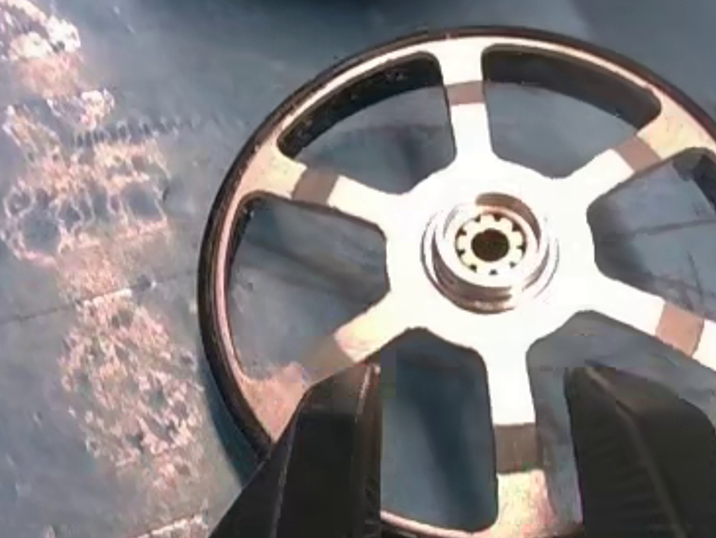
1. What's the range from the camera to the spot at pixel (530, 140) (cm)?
It's roughly 15.4 centimeters from the lens.
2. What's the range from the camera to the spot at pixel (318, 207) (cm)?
It's roughly 12.0 centimeters from the lens.
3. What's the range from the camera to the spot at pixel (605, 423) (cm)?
It's roughly 8.3 centimeters from the lens.
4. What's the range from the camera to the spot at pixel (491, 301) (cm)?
It's roughly 10.5 centimeters from the lens.
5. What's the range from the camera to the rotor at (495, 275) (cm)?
It's roughly 10.5 centimeters from the lens.
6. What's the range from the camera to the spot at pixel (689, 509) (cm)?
It's roughly 6.5 centimeters from the lens.
